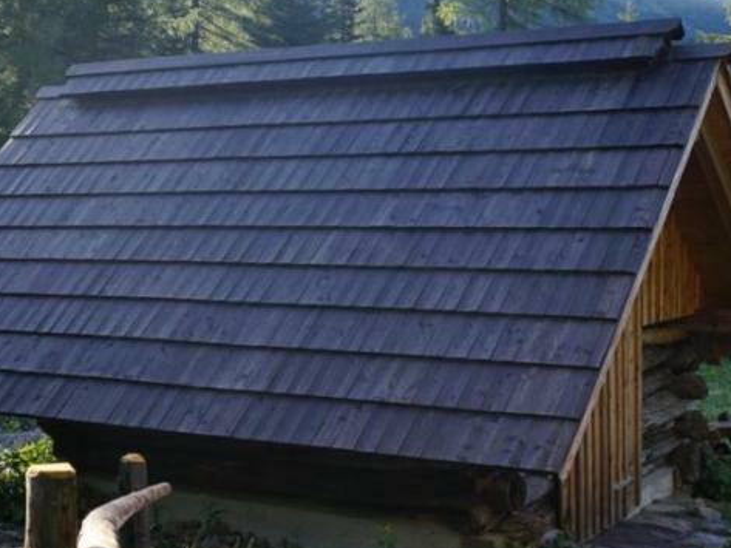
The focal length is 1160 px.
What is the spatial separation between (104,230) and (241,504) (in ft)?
11.8

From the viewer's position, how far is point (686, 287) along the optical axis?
506 inches

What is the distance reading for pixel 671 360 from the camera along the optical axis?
13147mm

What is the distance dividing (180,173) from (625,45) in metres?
5.13

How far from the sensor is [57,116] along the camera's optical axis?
1534 centimetres

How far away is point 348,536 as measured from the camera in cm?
1048

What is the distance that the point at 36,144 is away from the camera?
48.8 ft

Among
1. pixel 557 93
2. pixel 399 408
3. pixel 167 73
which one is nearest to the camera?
pixel 399 408

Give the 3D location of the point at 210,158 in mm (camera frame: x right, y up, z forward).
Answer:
(-1623, 1249, 13213)

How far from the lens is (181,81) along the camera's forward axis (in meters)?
14.4

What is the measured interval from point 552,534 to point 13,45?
19898mm

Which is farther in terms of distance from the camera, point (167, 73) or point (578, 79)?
point (167, 73)

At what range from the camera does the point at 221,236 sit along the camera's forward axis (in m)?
12.1

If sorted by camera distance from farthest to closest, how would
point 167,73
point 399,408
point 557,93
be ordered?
point 167,73 > point 557,93 > point 399,408

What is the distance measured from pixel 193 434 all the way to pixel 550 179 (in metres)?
3.84

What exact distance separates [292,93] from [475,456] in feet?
20.0

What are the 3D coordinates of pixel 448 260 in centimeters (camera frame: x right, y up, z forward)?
(75, 12, 1032)

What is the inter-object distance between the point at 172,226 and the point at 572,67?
14.7 ft

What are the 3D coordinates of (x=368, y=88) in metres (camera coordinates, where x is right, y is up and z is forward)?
(0.07, 2.01, 12.92)

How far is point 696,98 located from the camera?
33.1 feet

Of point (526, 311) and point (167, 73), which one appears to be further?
point (167, 73)

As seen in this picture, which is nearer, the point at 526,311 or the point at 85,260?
the point at 526,311

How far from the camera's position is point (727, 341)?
13320 millimetres
